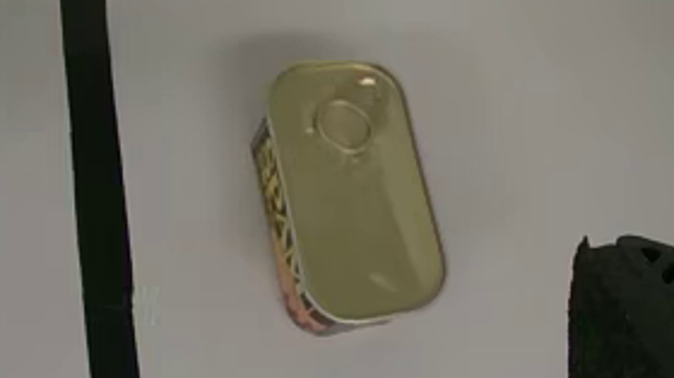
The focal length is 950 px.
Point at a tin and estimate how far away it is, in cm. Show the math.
Position in the image: (357, 198)
Edge pixels: (316, 61), (374, 322)
Span in pixels = sqrt((374 - 316)^2 + (322 - 61)^2) = 267 px
Actual span ≈ 10.2 cm
Distance from the camera = focal length * actual span / span in pixels = 950 * 10.2 / 267 = 36.3 cm
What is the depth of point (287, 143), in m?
0.353
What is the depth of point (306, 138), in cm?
35.5
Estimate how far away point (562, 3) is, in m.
0.451
